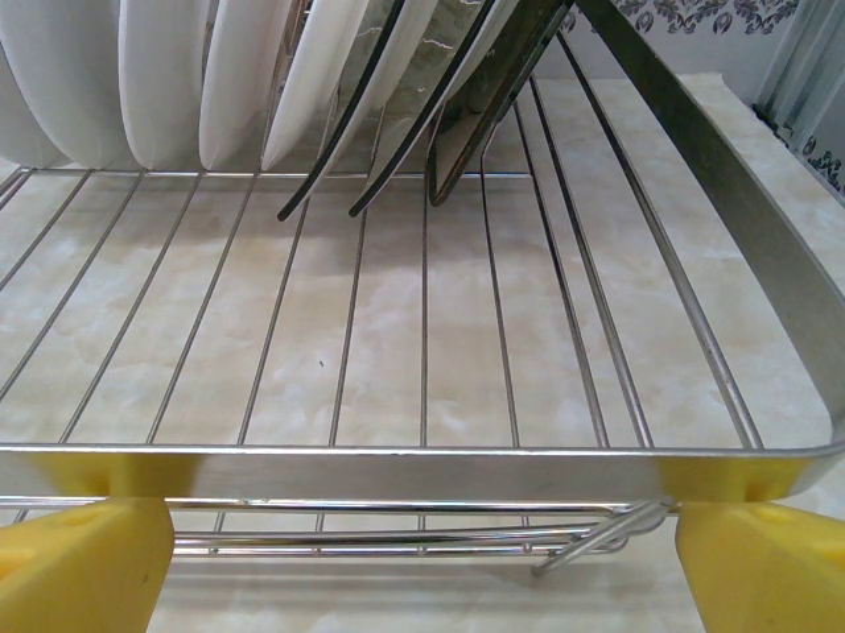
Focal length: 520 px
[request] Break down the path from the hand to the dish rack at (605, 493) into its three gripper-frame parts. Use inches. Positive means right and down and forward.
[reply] (1, -1, 0)
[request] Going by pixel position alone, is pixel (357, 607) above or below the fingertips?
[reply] below
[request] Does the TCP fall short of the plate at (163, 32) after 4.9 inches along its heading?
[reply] yes
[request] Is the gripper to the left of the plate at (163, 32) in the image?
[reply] no
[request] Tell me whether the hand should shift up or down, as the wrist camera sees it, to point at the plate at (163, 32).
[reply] up
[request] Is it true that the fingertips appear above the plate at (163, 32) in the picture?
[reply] no
